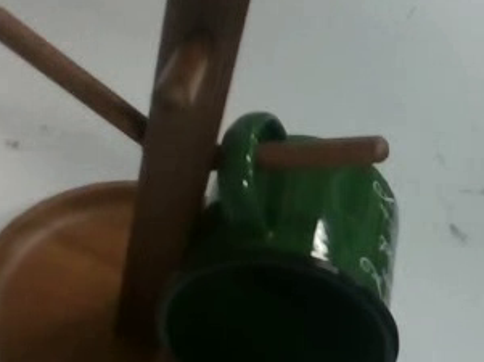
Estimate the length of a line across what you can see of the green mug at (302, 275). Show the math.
True size ~ 7.7 cm
Opposite edges: (194, 235), (387, 307)
Apparent size = sqrt((387 - 194)**2 + (307 - 235)**2) = 206 px
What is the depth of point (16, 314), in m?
0.439
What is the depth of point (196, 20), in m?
0.287
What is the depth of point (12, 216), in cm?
47.6
